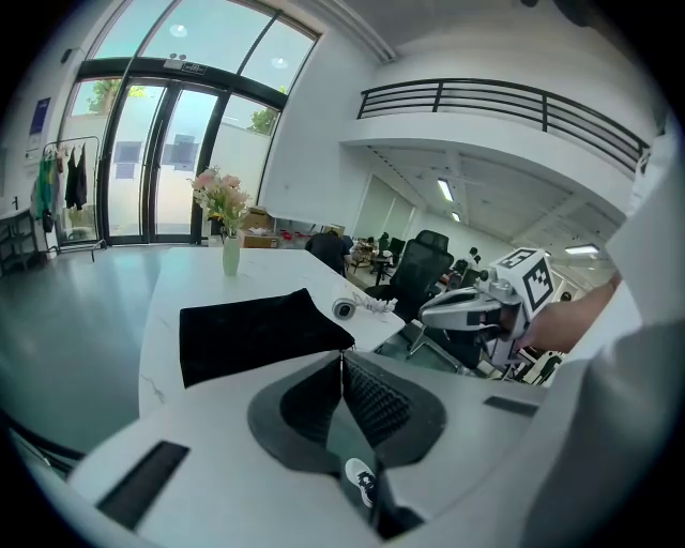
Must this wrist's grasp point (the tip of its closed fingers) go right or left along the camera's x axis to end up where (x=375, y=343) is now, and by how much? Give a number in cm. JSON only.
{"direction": "right", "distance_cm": 8.2}

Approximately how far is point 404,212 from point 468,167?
2997 mm

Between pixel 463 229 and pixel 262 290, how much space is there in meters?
5.788

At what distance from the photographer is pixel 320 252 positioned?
1.934 meters

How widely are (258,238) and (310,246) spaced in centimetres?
69.9

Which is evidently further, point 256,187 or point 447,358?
point 256,187

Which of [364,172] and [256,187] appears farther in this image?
[364,172]

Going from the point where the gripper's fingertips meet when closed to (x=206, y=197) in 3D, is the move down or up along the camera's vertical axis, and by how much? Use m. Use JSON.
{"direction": "up", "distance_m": 0.243}

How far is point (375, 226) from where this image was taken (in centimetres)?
469.5

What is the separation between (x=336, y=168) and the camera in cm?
297.0

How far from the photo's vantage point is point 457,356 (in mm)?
949

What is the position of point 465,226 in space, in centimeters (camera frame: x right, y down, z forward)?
(387.8, -141.0, 429.4)

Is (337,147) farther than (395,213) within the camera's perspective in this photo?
No

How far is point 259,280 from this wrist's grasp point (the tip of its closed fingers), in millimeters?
500

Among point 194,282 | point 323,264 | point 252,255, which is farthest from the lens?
point 323,264

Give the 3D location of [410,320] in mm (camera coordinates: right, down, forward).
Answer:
(572, 415, 1261)

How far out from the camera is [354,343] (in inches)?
14.92

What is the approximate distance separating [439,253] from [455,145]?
1553 mm

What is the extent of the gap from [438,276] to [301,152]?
2838mm

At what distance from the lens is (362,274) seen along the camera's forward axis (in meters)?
4.007

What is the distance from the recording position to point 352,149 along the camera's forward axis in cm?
296.6

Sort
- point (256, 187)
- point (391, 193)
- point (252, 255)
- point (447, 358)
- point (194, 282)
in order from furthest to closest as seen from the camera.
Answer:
point (391, 193)
point (256, 187)
point (447, 358)
point (252, 255)
point (194, 282)

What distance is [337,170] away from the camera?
3017mm

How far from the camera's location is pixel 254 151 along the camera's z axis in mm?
2113

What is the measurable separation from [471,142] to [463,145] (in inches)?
4.45

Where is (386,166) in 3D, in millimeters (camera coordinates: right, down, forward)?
(1202, -2803, 3811)

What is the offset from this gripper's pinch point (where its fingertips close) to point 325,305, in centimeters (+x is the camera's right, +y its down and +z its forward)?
(-5.9, 5.8, 40.1)
